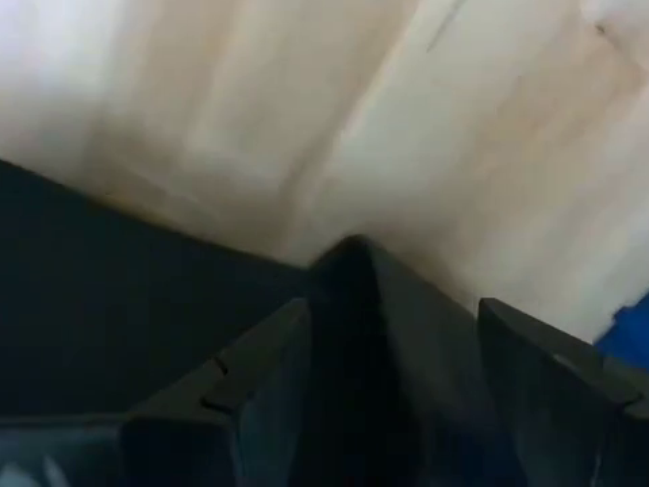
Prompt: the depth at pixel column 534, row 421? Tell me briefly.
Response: 7.8 cm.

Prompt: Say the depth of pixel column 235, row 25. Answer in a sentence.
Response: The depth is 12.9 cm.

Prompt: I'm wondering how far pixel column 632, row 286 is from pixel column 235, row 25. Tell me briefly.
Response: ~20.3 cm

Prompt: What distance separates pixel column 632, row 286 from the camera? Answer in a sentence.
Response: It's roughly 19.7 cm from the lens.

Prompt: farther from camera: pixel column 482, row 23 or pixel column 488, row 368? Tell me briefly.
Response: Looks like pixel column 482, row 23.

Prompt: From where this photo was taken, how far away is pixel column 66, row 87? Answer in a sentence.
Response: It's about 13.4 cm away.

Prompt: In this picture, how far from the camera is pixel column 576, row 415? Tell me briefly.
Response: Estimated at 6.6 cm.

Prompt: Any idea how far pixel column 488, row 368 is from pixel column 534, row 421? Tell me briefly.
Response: About 2.0 cm, straight-line.

